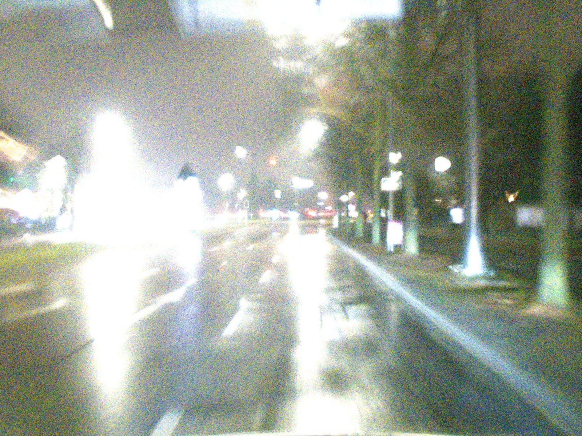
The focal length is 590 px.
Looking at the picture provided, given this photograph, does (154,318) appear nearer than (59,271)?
Yes

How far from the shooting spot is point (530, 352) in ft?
19.6

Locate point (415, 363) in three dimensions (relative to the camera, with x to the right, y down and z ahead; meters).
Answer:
(1.34, 1.50, 6.28)

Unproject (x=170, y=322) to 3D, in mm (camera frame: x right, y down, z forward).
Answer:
(-1801, 1481, 8873)

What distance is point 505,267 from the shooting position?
15733mm

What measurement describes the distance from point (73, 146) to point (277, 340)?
182 feet

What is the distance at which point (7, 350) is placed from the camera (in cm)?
691

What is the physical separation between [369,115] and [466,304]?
817 inches

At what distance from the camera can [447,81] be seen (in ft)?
65.6

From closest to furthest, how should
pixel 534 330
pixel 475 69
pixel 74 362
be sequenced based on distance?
pixel 74 362 < pixel 534 330 < pixel 475 69

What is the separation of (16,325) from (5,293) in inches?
152

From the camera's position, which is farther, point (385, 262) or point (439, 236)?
point (439, 236)

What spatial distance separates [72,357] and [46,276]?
9.40 m

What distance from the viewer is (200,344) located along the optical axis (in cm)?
729

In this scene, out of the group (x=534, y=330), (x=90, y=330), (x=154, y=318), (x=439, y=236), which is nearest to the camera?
(x=534, y=330)

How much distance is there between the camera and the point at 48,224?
68.9 meters

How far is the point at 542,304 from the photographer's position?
800 cm

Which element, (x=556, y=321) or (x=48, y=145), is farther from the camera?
(x=48, y=145)

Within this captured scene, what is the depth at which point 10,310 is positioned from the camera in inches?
380

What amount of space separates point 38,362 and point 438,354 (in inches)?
172

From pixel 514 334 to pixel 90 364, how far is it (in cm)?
476

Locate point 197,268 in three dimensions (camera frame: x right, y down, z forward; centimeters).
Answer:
(-280, 145, 1786)

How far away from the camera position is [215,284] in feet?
44.1
